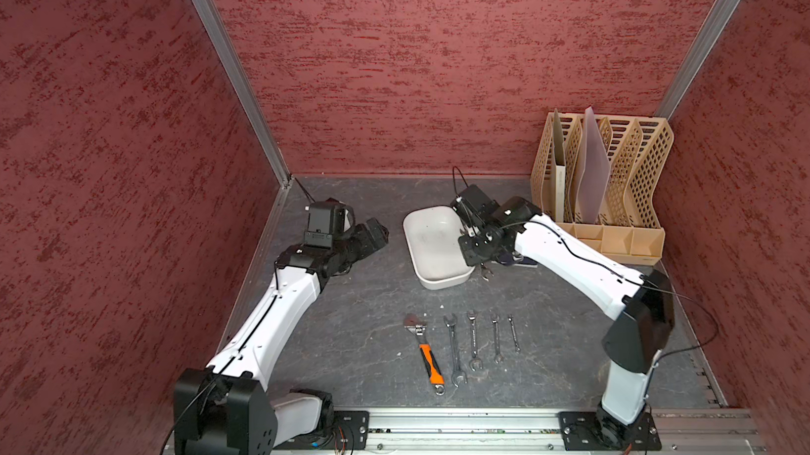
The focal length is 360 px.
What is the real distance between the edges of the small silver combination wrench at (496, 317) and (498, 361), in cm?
10.5
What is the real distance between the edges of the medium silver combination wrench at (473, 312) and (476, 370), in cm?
13.6
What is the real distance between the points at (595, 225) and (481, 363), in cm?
49.7
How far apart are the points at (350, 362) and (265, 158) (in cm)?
71.1
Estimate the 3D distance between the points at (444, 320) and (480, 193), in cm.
40.9
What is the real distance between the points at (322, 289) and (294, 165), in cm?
77.8
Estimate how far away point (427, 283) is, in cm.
91.4
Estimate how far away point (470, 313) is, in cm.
92.1
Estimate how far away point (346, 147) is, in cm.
117.7
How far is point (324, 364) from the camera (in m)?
0.842
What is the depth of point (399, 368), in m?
0.839
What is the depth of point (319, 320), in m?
0.910
